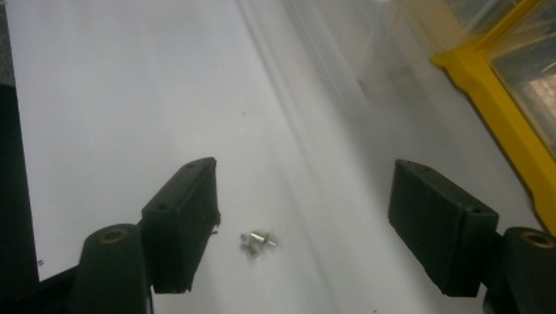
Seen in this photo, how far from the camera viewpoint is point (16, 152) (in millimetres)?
183

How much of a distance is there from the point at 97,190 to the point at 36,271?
5.4cm

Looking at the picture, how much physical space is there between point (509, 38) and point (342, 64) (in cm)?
10.1

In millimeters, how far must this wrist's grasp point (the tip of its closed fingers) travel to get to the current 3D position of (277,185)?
72

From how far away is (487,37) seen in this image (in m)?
0.18

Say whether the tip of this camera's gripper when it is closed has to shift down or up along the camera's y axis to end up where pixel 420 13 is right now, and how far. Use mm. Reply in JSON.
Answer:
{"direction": "up", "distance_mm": 74}

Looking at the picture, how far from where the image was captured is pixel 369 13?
22.7cm

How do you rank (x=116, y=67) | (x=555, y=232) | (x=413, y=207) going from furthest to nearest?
(x=116, y=67) > (x=555, y=232) > (x=413, y=207)

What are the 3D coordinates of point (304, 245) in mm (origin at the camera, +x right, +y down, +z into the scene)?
(17, 54, 173)

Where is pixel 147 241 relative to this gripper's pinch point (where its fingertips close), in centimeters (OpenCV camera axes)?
(-4.0, 1.4, -4.5)

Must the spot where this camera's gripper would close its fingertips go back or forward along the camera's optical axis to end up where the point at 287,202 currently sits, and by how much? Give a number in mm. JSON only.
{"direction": "forward", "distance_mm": 68}

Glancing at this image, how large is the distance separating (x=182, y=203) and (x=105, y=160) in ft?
0.47

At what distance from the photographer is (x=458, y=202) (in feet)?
0.23

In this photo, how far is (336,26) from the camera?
0.22 meters

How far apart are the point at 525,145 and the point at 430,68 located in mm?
81

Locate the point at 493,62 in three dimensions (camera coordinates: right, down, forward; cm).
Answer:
(14.1, -6.2, 18.5)

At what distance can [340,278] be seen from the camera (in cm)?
16.8

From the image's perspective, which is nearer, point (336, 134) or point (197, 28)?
point (336, 134)

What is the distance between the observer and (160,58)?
209 millimetres

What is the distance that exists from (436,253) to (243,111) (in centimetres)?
15.0

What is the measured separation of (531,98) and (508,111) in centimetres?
1.5

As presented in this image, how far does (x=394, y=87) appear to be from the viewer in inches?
8.19

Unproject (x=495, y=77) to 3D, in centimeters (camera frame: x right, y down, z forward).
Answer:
(14.1, -5.1, 18.3)

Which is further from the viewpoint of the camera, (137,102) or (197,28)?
(197,28)

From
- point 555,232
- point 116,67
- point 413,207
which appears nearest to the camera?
point 413,207

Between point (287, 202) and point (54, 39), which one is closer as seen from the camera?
point (287, 202)

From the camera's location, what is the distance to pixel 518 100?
178mm
